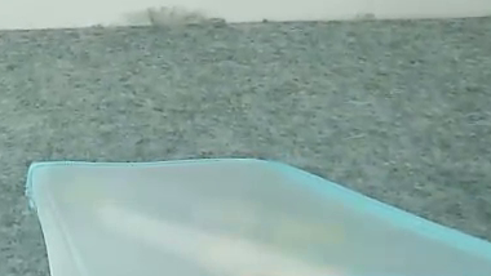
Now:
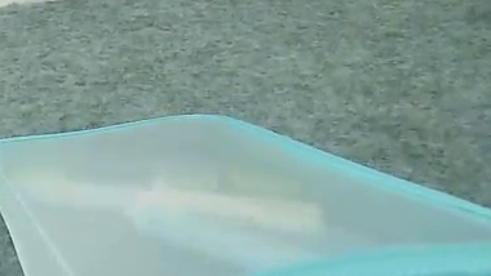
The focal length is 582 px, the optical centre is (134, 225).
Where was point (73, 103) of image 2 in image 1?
[150, 128]
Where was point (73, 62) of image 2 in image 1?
[152, 88]
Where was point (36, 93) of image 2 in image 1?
[116, 115]
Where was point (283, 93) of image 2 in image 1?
[359, 138]
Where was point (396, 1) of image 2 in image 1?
[478, 57]
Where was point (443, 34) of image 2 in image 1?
out of view
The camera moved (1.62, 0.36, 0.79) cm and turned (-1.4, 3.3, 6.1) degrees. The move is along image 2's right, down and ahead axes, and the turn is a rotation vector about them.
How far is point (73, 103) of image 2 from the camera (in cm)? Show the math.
Match in image 1: (150, 128)
Lens distortion: small
Without the rotation = (150, 128) rotated by (1.4, -3.3, -6.1) degrees = (105, 114)
Disparity in x = 105 - 73 = 32 px
Pixels from centre = 105 - 134 = -29 px
Depth = (focal length · move right - pixels from centre · move ahead) / disparity = (582 · 1.62 - (-29) · 0.79) / 32 = (942.84 - (-22.91)) / 32 = 965.75 / 32 = 30.2 cm
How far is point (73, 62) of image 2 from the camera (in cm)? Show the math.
Match in image 1: (152, 88)
Lens distortion: small
Without the rotation = (152, 88) rotated by (1.4, -3.3, -6.1) degrees = (103, 73)
Disparity in x = 103 - 73 = 30 px
Pixels from centre = 103 - 134 = -31 px
Depth = (focal length · move right - pixels from centre · move ahead) / disparity = (582 · 1.62 - (-31) · 0.79) / 30 = (942.84 - (-24.49)) / 30 = 967.33 / 30 = 32.2 cm
